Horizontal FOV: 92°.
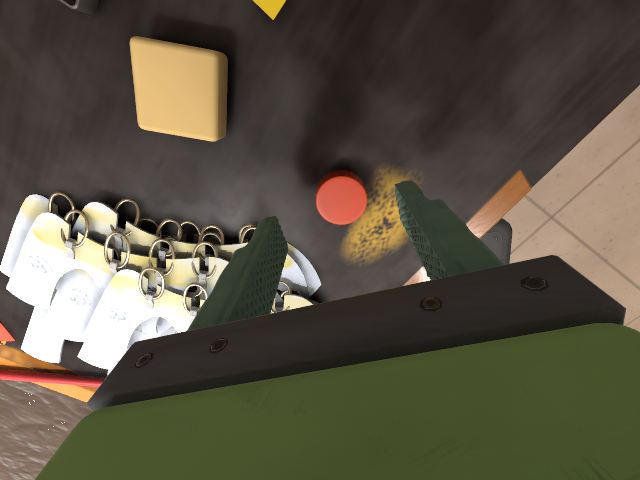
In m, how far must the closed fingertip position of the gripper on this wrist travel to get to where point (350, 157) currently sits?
0.05

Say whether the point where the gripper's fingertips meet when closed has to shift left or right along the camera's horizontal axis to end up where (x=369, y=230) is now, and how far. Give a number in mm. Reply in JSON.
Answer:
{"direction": "right", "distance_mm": 27}

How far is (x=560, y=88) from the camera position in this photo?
0.623 ft

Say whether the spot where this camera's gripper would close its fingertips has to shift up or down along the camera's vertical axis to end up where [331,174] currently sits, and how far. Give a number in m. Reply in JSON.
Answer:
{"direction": "up", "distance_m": 0.032}

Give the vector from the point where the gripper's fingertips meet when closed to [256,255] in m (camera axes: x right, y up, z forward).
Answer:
(-0.040, -0.020, -0.043)

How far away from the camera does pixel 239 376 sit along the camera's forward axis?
2.51 inches

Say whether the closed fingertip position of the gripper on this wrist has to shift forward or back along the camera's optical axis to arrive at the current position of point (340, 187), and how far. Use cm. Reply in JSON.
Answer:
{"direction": "forward", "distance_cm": 2.2}

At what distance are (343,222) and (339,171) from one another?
0.04m

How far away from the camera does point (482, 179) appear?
0.712ft

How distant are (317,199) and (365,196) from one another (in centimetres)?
3.3

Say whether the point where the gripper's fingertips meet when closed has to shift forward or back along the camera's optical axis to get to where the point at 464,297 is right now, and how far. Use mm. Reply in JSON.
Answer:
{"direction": "back", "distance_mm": 120}

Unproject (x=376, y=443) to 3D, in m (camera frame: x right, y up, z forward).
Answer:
(0.008, -0.029, 0.044)

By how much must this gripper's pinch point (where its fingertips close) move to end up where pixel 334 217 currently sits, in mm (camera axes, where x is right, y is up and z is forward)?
(-1, 3, 32)

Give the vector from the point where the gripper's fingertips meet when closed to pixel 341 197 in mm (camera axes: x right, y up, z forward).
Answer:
(4, 16, 25)

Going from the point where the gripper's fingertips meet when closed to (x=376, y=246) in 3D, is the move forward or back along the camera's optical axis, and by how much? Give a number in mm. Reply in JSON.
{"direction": "forward", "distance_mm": 59}

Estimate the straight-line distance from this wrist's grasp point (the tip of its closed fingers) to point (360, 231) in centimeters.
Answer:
5.7

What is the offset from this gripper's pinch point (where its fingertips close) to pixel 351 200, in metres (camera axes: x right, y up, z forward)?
(0.010, 0.014, 0.026)

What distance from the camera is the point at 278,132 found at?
20.8cm

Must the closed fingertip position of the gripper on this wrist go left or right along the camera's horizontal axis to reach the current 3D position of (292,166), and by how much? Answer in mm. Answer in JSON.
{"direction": "left", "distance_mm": 31}

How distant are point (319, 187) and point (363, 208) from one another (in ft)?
0.11
